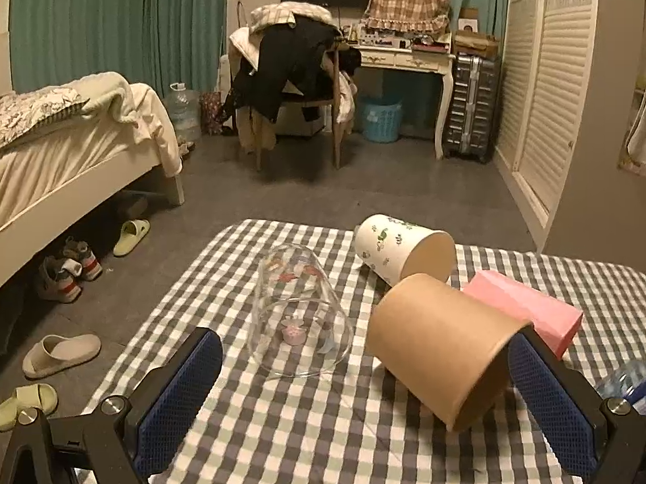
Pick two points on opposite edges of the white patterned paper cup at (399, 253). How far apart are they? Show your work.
Actual size ≈ 10.5 cm
Endpoints: (352, 240), (454, 268)
Size in pixels = sqrt((454 - 352)^2 + (268 - 240)^2) = 106 px
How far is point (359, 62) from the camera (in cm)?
184.2
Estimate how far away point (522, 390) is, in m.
0.094
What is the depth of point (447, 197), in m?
1.804
